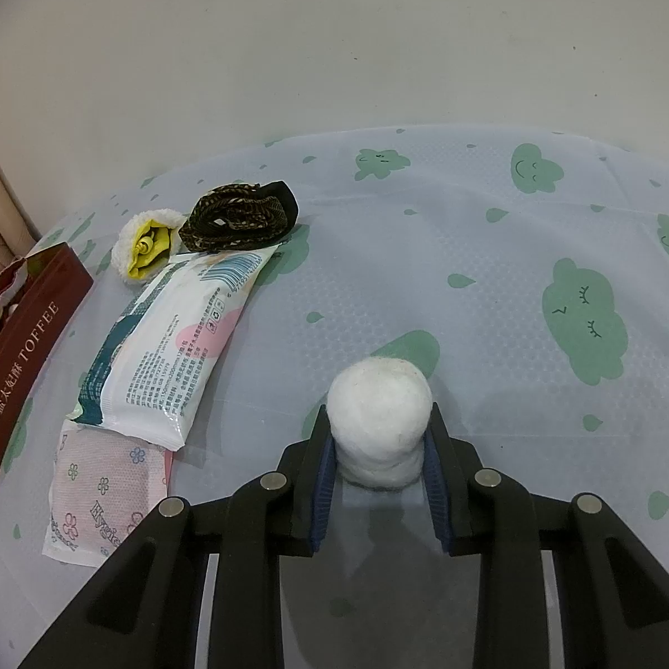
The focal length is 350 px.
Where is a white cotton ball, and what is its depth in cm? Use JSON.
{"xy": [379, 405], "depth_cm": 9.7}
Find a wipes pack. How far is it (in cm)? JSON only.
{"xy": [143, 385], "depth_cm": 12.2}
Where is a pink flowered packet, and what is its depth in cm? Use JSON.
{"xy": [109, 478], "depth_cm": 10.7}
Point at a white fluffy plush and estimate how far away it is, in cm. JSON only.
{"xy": [171, 219], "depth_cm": 21.9}
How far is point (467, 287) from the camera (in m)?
0.167
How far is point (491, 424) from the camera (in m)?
0.120
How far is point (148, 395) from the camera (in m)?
0.119
